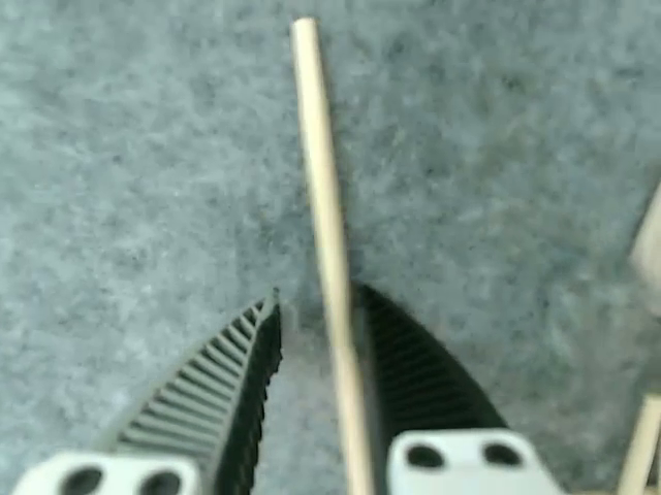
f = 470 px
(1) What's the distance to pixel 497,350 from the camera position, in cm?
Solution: ~14.9 centimeters
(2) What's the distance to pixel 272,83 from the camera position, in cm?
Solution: ~12.8 centimeters
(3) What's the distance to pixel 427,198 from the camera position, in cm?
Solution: ~13.6 centimeters
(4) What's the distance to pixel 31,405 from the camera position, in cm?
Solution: ~16.1 centimeters
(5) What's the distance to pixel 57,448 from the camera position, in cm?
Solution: ~16.4 centimeters
